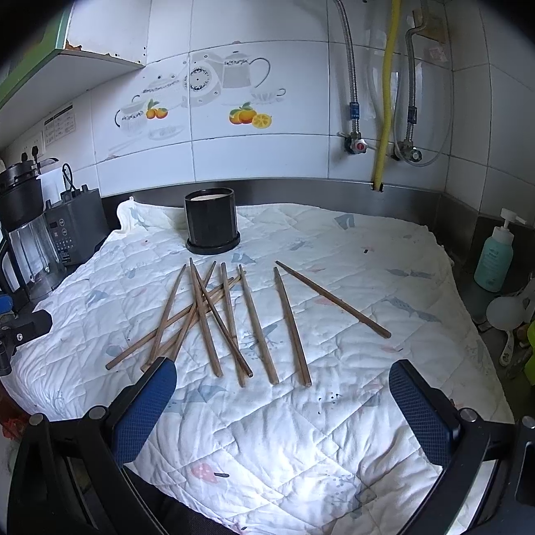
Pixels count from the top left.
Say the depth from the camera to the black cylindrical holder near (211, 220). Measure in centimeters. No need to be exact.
Approximately 45 centimeters.
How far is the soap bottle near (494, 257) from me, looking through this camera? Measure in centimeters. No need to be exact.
Approximately 35 centimeters.
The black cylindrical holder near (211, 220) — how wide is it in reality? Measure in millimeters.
Approximately 97 millimeters.
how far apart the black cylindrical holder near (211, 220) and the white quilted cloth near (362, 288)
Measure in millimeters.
Approximately 294 millimeters.
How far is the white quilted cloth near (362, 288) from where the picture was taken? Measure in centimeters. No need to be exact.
Approximately 37 centimeters.
